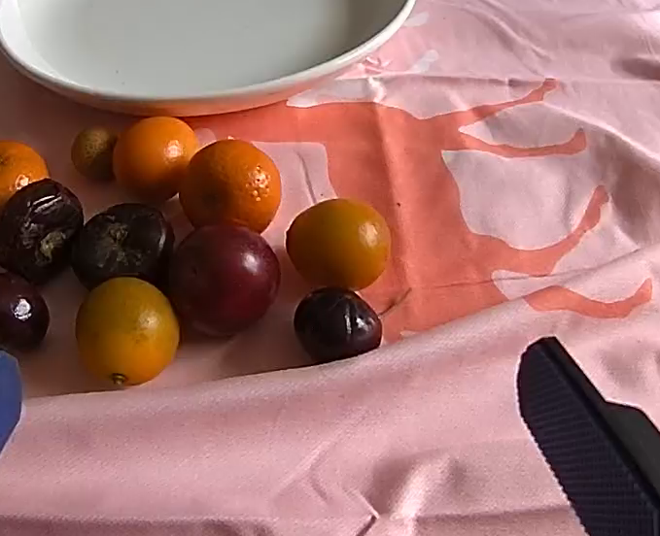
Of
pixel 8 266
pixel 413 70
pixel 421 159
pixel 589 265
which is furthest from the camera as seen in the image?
pixel 413 70

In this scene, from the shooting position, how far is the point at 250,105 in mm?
268

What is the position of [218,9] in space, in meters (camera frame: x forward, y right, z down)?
(0.337, -0.067, -0.157)

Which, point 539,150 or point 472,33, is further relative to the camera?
point 472,33

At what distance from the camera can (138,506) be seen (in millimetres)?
169

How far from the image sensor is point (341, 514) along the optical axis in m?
0.172

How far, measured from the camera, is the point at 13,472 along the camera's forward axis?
16.2cm

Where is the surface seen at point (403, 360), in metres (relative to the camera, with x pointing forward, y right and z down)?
(0.198, 0.025, 0.031)

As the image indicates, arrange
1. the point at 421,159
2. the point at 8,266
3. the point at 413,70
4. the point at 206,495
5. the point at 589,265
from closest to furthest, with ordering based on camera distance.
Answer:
the point at 206,495
the point at 8,266
the point at 589,265
the point at 421,159
the point at 413,70

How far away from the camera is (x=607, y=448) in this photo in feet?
0.266

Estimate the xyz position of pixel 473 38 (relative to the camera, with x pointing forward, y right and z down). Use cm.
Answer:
(33.3, 8.9, -13.5)

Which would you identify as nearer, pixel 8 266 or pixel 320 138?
pixel 8 266

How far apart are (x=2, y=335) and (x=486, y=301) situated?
18.6cm

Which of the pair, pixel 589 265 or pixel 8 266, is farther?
pixel 589 265

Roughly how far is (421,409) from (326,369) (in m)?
0.038

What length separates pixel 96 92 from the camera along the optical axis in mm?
247

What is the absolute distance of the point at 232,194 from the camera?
0.223 m

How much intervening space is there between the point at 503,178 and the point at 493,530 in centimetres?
16.1

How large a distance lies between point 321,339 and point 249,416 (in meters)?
0.036

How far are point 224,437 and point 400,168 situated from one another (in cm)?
14.7

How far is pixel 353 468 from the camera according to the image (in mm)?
189

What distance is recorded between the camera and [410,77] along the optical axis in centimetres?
30.9

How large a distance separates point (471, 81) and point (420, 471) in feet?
0.701
